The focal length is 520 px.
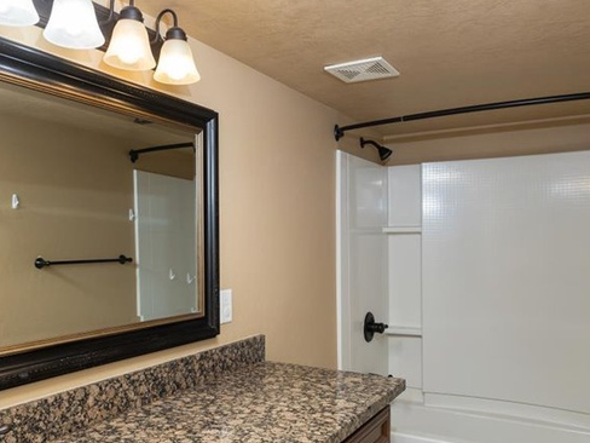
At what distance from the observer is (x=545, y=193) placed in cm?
318

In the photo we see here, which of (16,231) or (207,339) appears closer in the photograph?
(16,231)

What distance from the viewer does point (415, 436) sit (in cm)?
267

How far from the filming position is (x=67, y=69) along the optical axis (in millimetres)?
1375

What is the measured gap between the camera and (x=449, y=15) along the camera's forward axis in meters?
1.77

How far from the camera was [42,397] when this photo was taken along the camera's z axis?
4.09ft

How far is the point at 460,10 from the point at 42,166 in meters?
1.33

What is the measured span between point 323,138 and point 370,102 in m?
0.30

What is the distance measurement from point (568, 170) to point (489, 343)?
111cm

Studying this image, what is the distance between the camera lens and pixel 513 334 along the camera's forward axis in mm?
3199

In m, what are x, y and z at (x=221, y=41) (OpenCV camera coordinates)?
(-0.27, -0.63, 1.91)

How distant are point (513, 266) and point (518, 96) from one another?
103cm

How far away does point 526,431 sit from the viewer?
10.0 ft

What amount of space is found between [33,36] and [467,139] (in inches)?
111

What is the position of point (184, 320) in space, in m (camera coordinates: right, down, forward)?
(-0.38, 0.34, 1.73)

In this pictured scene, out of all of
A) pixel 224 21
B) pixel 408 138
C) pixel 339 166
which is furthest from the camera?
pixel 408 138

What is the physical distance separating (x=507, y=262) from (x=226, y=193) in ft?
6.66

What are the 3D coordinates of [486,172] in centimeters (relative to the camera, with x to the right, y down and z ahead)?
(116, -28, 333)

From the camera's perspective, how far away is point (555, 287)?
10.3 ft

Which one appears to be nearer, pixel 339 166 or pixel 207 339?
pixel 207 339

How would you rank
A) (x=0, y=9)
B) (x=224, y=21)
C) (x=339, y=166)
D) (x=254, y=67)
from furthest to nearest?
(x=339, y=166) > (x=254, y=67) > (x=224, y=21) > (x=0, y=9)

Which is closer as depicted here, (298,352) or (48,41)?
(48,41)

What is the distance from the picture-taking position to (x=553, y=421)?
3.06 meters
